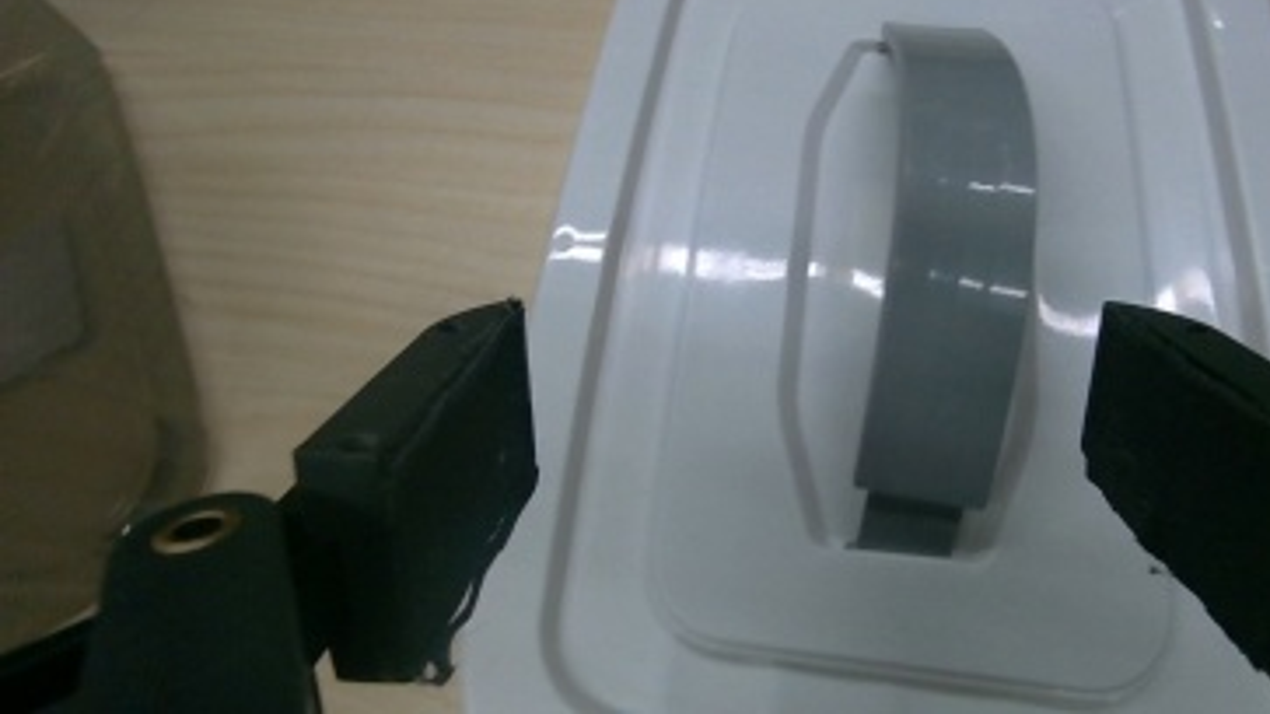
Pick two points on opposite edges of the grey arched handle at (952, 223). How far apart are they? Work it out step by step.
Actual span ≈ 11.2 cm
Endpoints: (932, 554), (965, 31)
Apparent span = √((965 - 932)² + (554 - 31)²) = 524 px
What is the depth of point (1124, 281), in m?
0.17
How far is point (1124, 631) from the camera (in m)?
0.14
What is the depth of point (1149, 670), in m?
0.14
